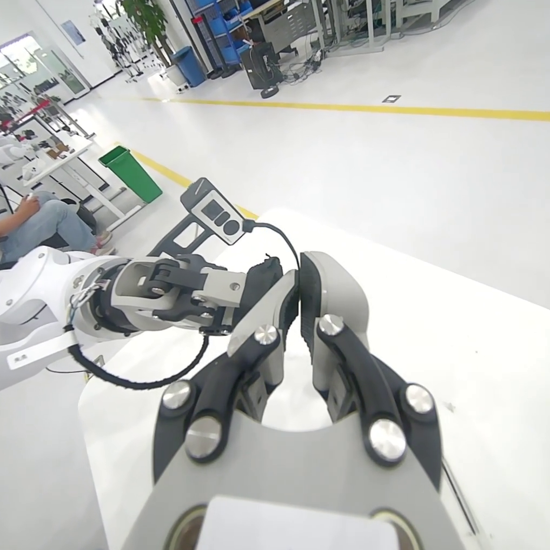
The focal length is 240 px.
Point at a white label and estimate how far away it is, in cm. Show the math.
Location: (244, 534)
Edges: (200, 533), (395, 533)
Span in pixels = 395 − 200 = 195 px
Actual span ≈ 3.6 cm
Depth = focal length × actual span ÷ span in pixels = 240 × 3.6 ÷ 195 = 4.4 cm
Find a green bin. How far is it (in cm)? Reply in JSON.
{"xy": [119, 159], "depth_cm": 217.1}
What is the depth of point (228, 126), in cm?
307.8
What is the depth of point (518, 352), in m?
0.302
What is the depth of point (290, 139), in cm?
234.7
